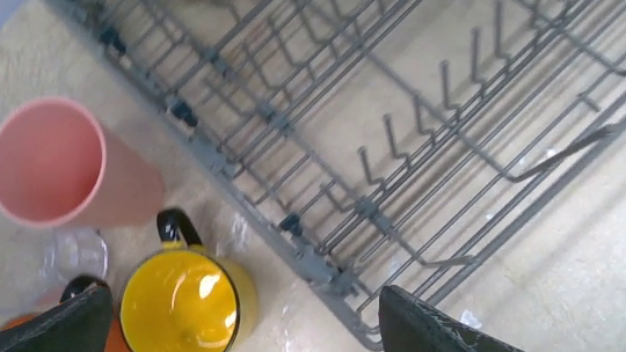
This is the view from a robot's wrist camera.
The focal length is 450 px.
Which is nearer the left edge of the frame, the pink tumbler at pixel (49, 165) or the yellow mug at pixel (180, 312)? the pink tumbler
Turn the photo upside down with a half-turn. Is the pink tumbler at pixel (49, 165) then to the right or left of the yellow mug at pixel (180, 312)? right
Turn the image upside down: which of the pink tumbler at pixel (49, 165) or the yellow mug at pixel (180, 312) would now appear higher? the yellow mug
